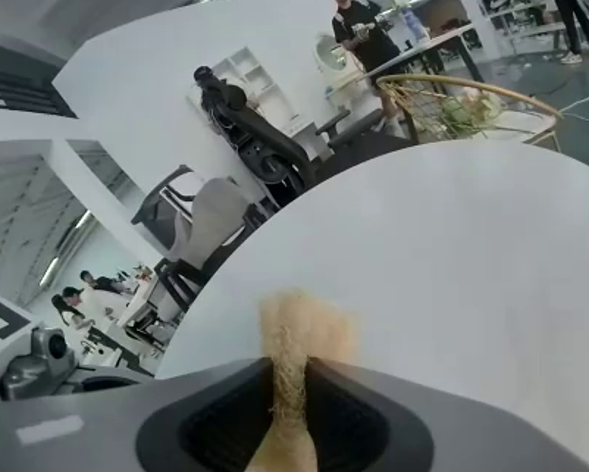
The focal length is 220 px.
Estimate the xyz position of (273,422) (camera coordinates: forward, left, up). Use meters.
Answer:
(0.094, 0.011, -0.097)

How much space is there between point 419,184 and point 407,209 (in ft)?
0.114

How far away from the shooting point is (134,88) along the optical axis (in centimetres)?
224.6

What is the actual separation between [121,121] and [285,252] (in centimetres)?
343.6

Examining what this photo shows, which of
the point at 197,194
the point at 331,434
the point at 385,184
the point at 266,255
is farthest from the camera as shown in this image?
the point at 197,194

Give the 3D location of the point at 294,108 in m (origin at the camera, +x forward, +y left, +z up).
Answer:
(2.772, -0.004, 1.710)

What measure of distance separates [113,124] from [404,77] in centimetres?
345.8

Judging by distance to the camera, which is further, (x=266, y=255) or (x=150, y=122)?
(x=150, y=122)

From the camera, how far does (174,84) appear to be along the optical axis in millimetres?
2360

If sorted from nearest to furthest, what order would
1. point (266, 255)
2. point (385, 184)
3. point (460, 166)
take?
point (460, 166) → point (385, 184) → point (266, 255)

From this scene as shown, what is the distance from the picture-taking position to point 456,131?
538 millimetres

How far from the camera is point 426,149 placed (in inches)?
9.48

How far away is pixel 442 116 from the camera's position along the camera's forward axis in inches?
21.86

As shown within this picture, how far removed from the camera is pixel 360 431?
59mm

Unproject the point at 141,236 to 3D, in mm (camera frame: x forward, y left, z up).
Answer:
(2079, 1614, 17)

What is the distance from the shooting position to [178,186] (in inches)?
71.17

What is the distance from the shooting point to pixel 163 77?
229.2 cm

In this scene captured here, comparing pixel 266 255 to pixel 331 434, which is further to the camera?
pixel 266 255

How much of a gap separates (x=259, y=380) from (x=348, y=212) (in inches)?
8.62

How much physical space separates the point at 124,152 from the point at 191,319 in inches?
129.72

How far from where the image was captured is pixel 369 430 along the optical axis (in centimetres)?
5.6

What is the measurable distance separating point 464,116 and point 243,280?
2.380 ft
